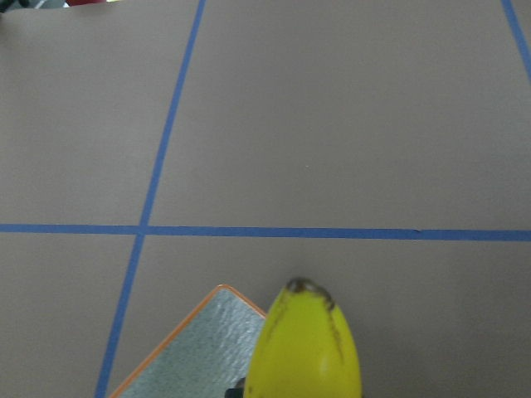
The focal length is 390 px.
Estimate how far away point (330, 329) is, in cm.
13.1
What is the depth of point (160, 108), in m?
0.482
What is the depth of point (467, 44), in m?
0.440
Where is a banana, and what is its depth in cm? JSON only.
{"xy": [304, 356], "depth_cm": 12.5}
